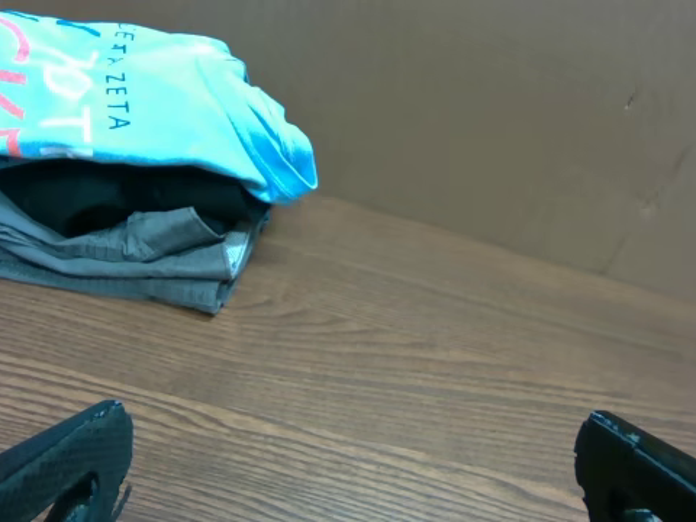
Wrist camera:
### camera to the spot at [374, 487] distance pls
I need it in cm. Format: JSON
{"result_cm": 28}

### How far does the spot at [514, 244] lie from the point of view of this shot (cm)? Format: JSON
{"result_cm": 63}

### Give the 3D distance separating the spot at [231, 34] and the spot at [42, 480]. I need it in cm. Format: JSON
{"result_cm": 54}

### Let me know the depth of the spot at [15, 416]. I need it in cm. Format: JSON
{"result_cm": 25}

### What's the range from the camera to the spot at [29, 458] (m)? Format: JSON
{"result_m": 0.07}

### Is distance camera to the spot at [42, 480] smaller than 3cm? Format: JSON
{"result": false}

